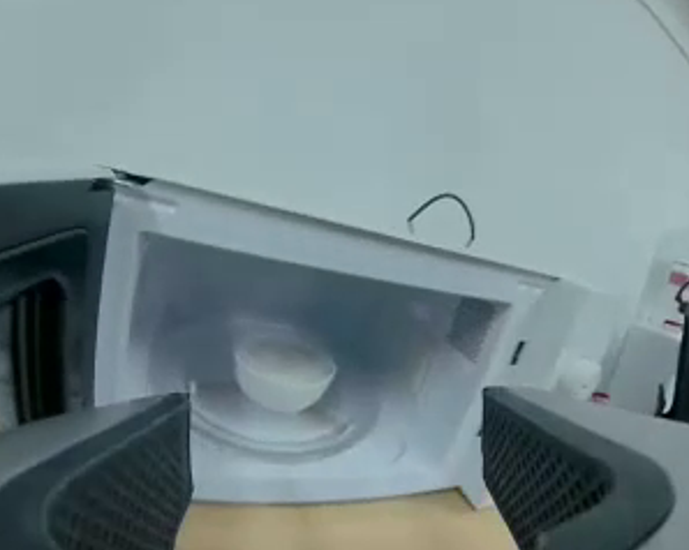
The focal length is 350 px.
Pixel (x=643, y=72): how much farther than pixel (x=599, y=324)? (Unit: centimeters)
approximately 61.8 cm
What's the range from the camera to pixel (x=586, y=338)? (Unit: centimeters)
approximately 27.1 cm
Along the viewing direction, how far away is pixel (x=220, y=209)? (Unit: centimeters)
approximately 17.8 cm
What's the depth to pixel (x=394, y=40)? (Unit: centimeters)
approximately 63.5 cm
